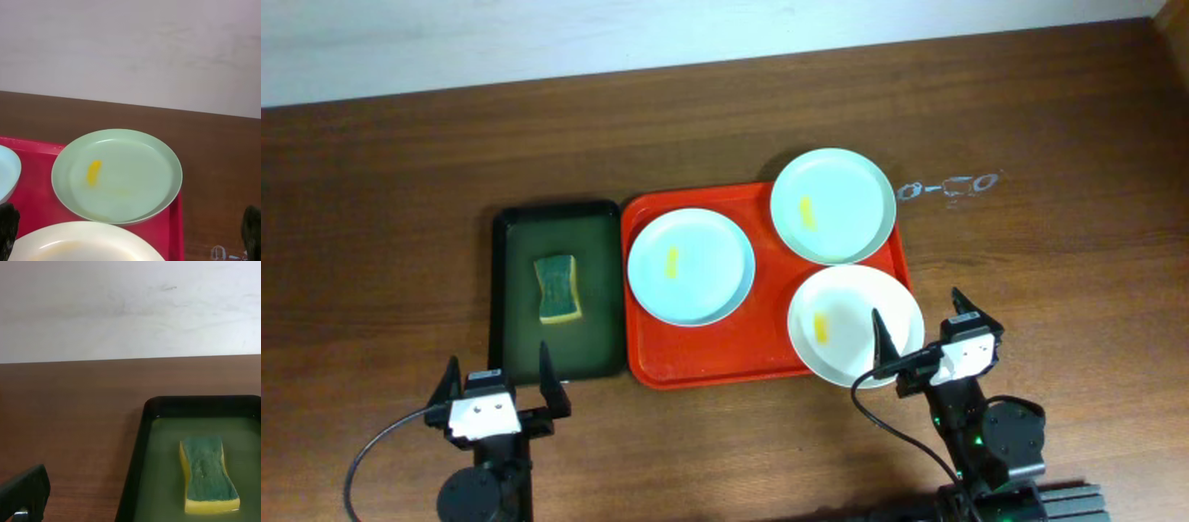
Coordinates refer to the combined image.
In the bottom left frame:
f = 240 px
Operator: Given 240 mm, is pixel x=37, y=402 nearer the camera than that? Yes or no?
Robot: No
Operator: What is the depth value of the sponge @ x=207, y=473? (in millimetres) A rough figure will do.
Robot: 249
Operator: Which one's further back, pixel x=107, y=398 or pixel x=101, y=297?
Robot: pixel x=101, y=297
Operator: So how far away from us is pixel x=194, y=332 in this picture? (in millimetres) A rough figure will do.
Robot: 580
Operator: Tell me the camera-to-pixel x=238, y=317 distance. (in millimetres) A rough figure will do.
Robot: 538
